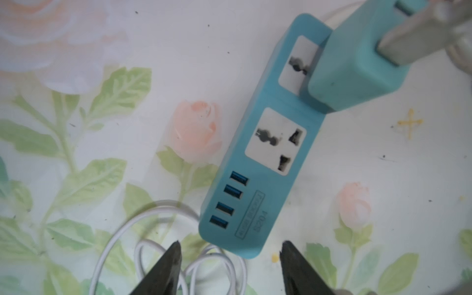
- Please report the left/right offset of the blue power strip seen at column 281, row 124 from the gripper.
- Right: 1.3 inches
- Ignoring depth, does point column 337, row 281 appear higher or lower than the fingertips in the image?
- Lower
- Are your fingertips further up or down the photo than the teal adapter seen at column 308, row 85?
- Down
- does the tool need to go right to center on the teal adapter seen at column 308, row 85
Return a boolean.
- True
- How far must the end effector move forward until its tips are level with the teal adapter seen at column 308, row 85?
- 1.7 inches
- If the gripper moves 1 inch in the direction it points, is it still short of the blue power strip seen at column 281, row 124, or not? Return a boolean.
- True
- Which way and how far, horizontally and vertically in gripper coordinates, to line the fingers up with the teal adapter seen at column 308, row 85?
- Right: 1.8 inches, then up: 3.1 inches
